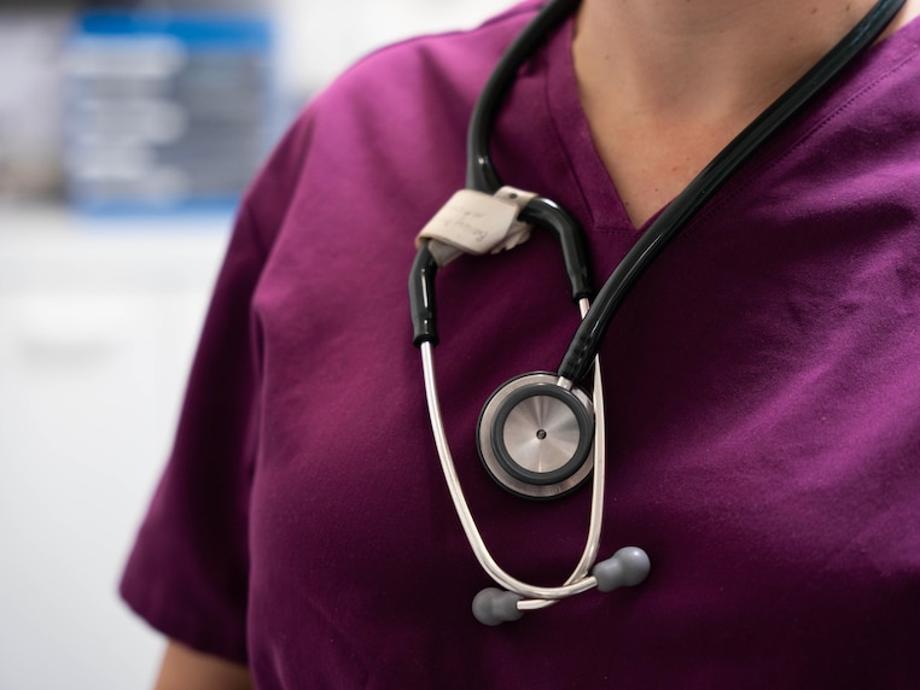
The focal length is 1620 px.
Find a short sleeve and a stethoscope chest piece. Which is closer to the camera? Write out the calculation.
Short sleeve: at (216, 445), depth ≈ 68.0 cm
Stethoscope chest piece: at (537, 436), depth ≈ 54.6 cm
Compare the depths: 54.6 < 68.0
Answer: stethoscope chest piece
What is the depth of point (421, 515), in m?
0.555
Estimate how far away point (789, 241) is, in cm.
55.9
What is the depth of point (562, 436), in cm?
54.5
